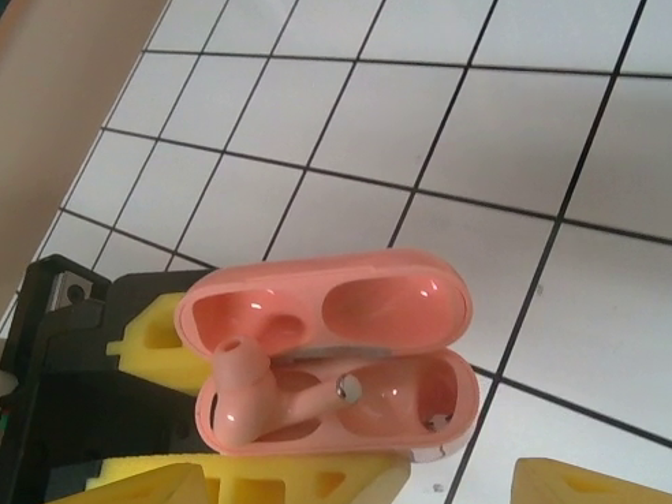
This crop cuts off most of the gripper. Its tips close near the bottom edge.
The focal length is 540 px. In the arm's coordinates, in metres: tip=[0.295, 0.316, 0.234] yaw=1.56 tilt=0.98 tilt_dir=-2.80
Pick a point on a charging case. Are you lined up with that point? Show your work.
Charging case: at (333, 353)
Going straight down, the gripper lands at: (397, 494)
Gap right in the picture ~ -0.009 m
Gap up in the picture ~ 0.028 m
Picture right, in the arm's axes = (cos(yaw), sin(yaw)) = (cos(1.56), sin(1.56)) = (0.011, 1.000)
Picture up, in the arm's axes = (-sin(yaw), cos(yaw)) = (-1.000, 0.011)
Move = gap right * picture right + gap up * picture up = -0.009 * (0.011, 1.000) + 0.028 * (-1.000, 0.011) = (-0.028, -0.009) m
Goal = tip + move = (0.295, 0.316) + (-0.028, -0.009) = (0.267, 0.307) m
Length of the move = sqrt((-0.028)**2 + (-0.009)**2) = 0.029 m
Lined up (within 0.02 m)? 0.029 >= 0.02, so no
